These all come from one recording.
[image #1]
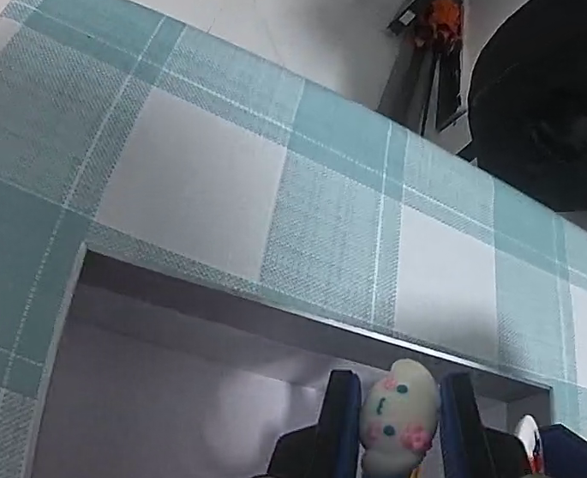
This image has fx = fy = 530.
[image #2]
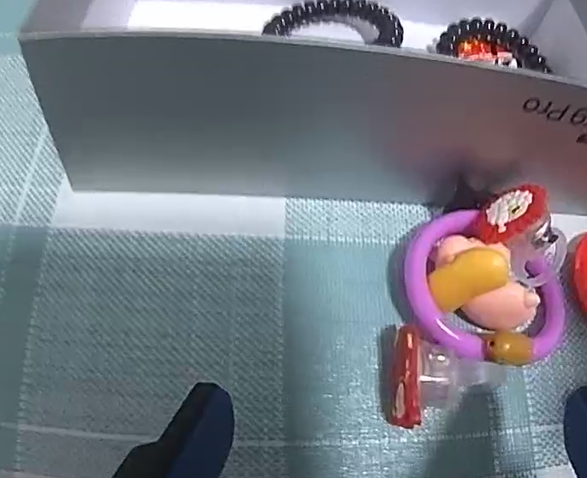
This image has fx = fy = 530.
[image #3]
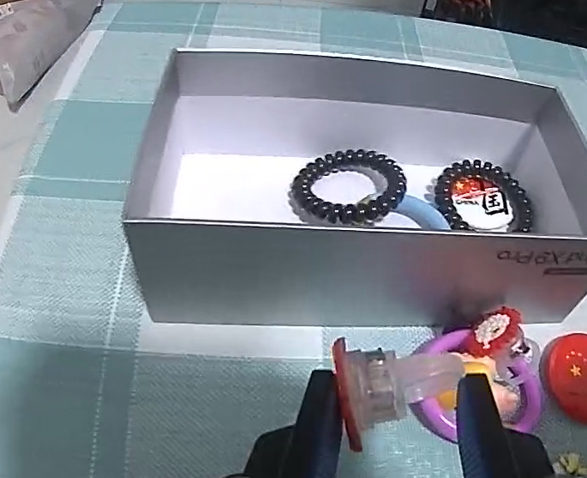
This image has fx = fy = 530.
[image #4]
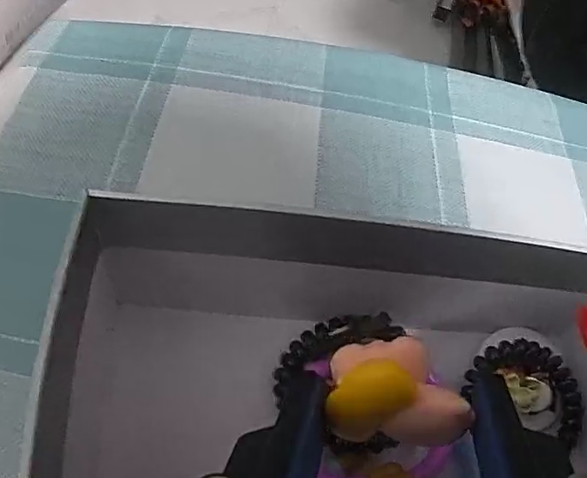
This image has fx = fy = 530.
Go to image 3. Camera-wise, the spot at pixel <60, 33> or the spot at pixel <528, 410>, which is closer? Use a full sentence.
Of the spot at pixel <60, 33> and the spot at pixel <528, 410>, the camera is closer to the spot at pixel <528, 410>.
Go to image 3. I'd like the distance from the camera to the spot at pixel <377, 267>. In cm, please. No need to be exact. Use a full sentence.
The photo places the spot at pixel <377, 267> at a depth of 18 cm.
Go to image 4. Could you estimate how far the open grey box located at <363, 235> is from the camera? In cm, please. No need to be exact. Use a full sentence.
The scene depth at the open grey box located at <363, 235> is 15 cm.
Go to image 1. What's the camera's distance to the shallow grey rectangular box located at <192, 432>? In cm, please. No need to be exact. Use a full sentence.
Looking through the camera, the shallow grey rectangular box located at <192, 432> is about 18 cm away.
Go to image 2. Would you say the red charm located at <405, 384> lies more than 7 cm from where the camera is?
Yes
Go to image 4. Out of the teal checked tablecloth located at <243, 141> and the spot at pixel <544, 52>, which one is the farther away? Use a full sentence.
Depth comparison of the teal checked tablecloth located at <243, 141> and the spot at pixel <544, 52>: the farther is the spot at pixel <544, 52>.
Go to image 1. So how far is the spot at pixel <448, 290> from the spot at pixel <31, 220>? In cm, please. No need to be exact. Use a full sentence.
From the spot at pixel <448, 290> to the spot at pixel <31, 220> it is 21 cm.
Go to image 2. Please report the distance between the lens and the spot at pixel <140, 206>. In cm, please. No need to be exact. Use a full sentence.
Relative to the camera, the spot at pixel <140, 206> sits at a depth of 16 cm.
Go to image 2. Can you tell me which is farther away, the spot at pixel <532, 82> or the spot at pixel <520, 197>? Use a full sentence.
Of the pair the spot at pixel <532, 82> and the spot at pixel <520, 197>, the one farther out is the spot at pixel <520, 197>.
